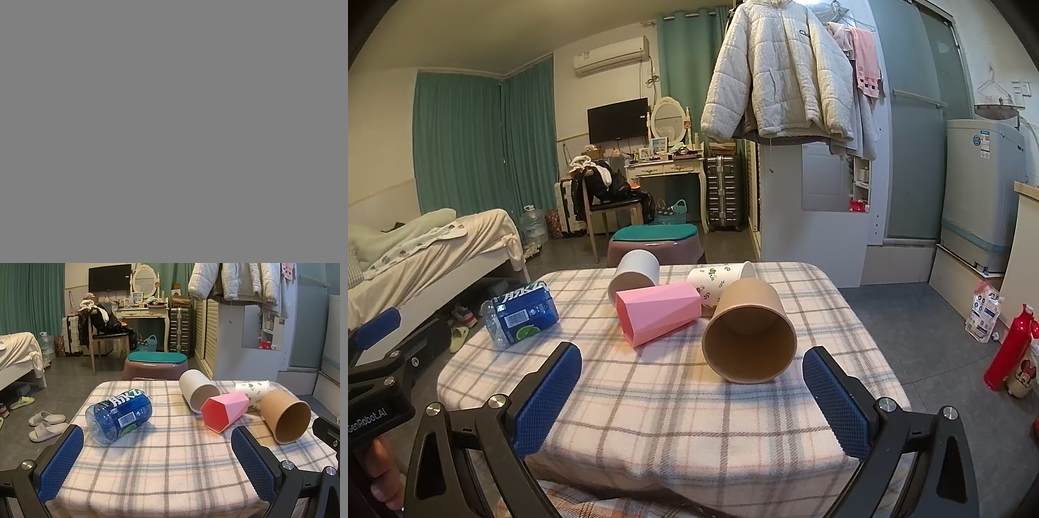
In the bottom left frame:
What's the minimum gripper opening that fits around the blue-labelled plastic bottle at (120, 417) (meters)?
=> 0.066 m
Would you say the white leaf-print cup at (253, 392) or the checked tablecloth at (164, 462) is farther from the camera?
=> the white leaf-print cup
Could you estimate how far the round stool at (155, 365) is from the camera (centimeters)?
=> 84.8 cm
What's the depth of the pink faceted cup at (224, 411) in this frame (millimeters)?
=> 292 mm
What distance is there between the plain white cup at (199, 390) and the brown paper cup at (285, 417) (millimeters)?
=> 203 mm
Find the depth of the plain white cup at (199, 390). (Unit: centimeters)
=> 35.5 cm
